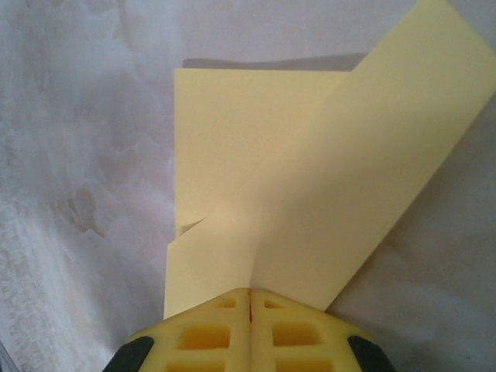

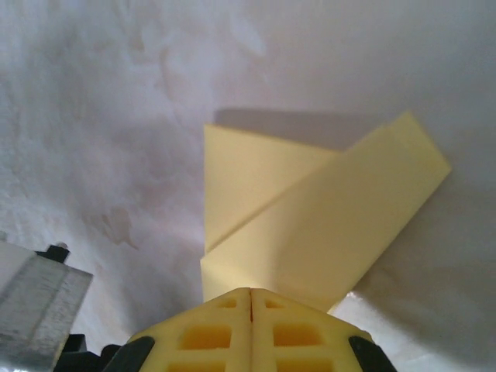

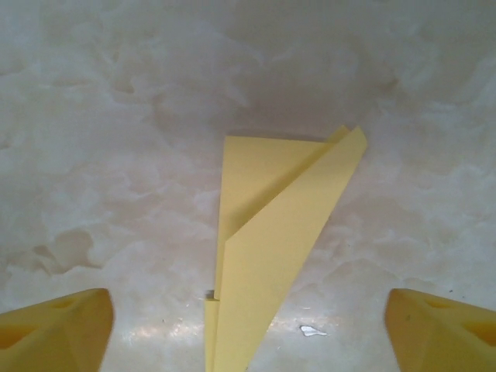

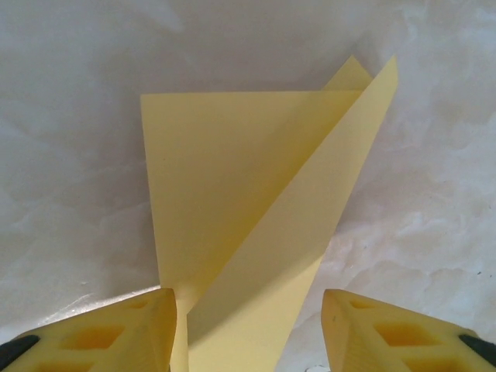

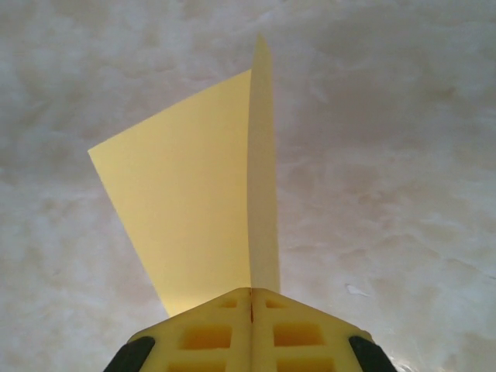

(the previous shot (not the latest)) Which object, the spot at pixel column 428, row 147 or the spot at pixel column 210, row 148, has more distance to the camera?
The spot at pixel column 428, row 147.
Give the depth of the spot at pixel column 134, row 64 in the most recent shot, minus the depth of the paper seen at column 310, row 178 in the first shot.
0.210 m.
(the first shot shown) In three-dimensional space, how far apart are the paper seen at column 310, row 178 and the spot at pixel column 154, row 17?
0.076 m.
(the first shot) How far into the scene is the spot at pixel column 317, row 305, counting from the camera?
0.078 m.
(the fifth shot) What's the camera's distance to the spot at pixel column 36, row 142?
0.315 m.
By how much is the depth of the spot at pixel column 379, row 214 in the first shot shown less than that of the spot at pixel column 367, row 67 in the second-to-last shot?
0.039 m.
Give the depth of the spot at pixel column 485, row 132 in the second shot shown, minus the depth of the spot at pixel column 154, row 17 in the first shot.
-0.032 m.
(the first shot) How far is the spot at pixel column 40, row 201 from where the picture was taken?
0.220 m.
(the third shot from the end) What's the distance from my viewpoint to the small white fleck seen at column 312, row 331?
0.188 m.
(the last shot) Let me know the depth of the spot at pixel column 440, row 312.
0.207 m.
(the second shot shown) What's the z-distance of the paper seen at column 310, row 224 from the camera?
0.097 m.
